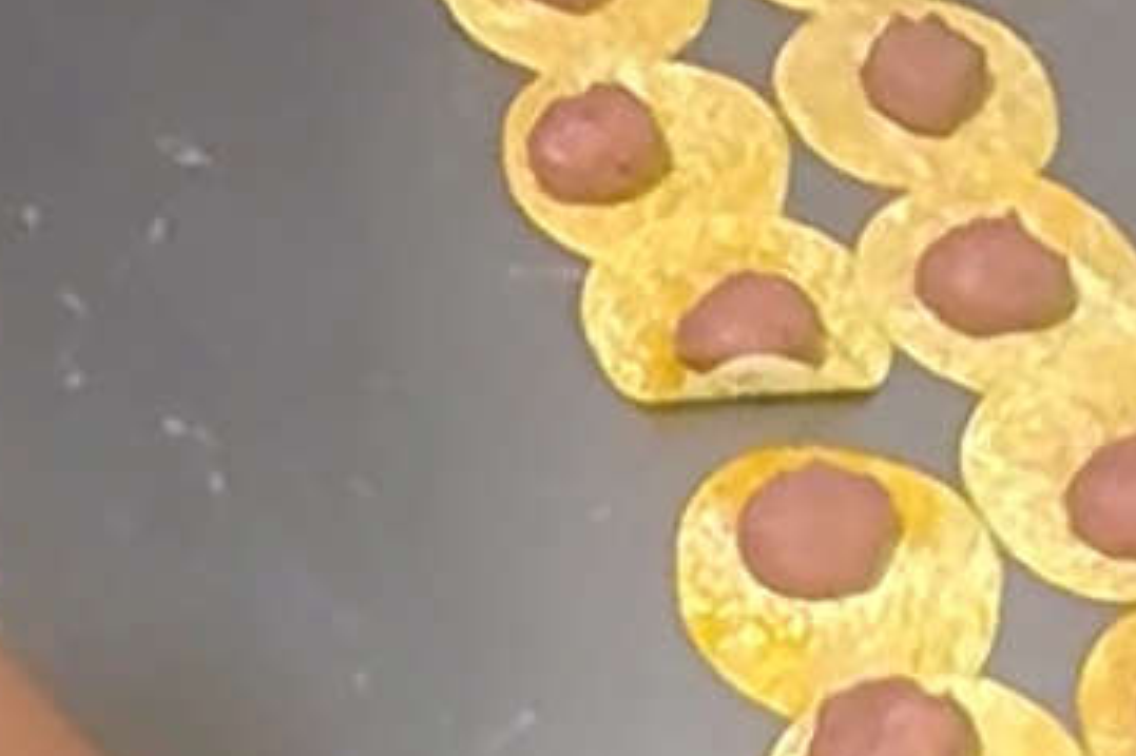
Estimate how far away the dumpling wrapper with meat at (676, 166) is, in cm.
68.4
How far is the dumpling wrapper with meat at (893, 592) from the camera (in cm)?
60.3
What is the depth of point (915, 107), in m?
0.70
